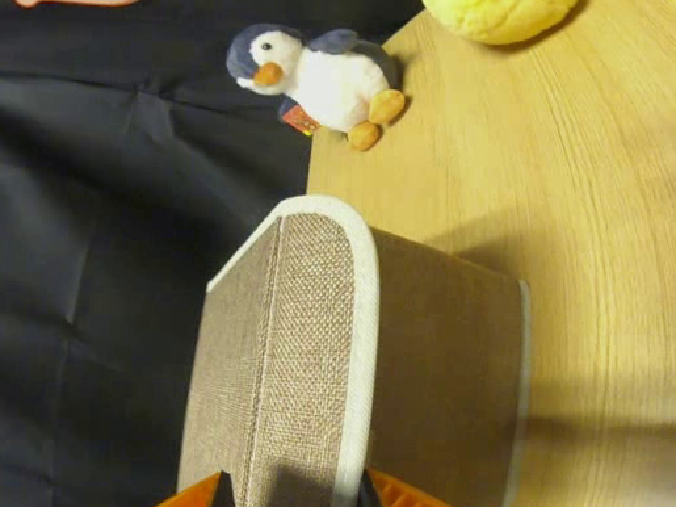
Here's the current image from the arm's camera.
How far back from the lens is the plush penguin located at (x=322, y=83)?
0.488 metres
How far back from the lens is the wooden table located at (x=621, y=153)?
0.246 metres
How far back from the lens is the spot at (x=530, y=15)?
0.280 metres
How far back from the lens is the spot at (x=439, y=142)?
0.434 metres
